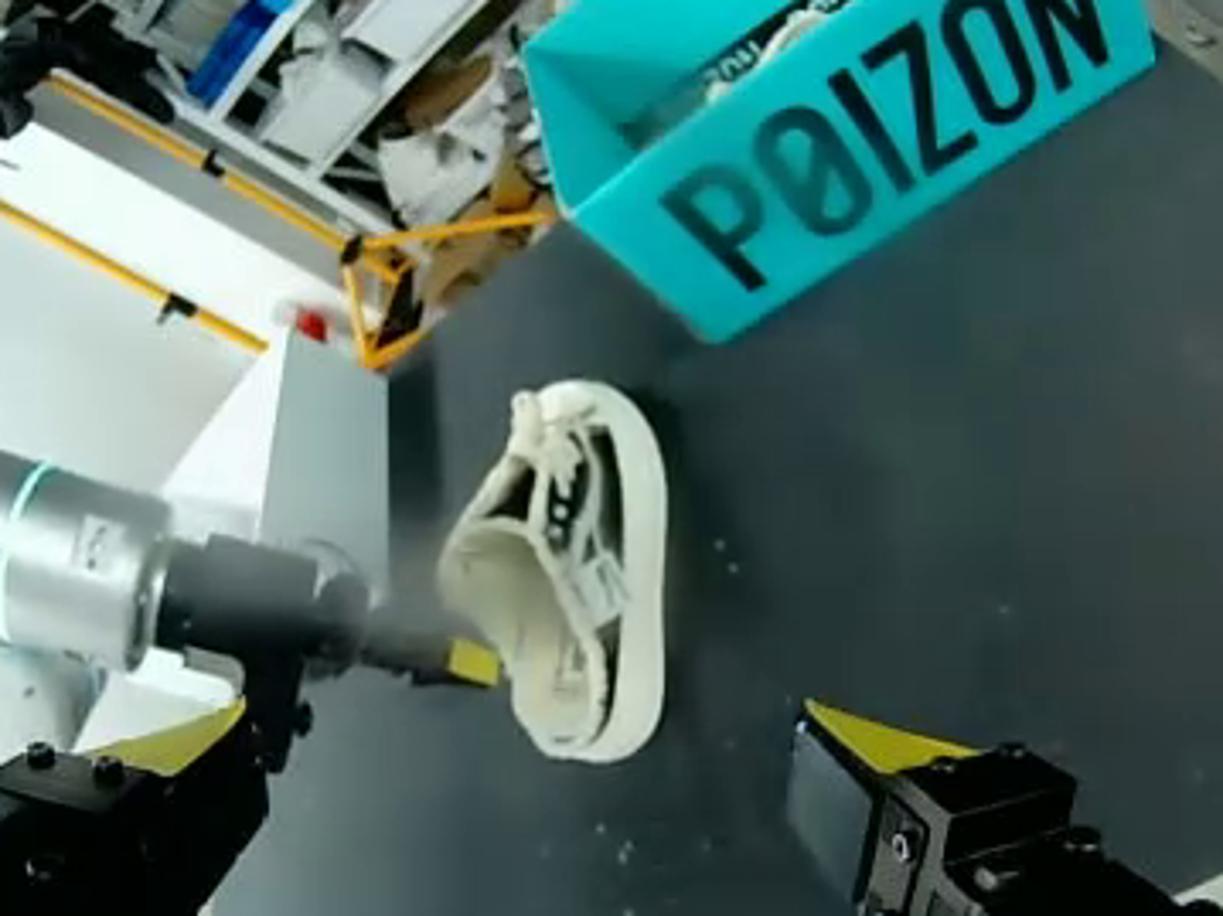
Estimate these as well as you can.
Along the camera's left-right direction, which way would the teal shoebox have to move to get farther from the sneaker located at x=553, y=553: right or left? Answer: Right.
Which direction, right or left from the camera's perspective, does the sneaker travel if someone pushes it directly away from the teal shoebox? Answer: Left.
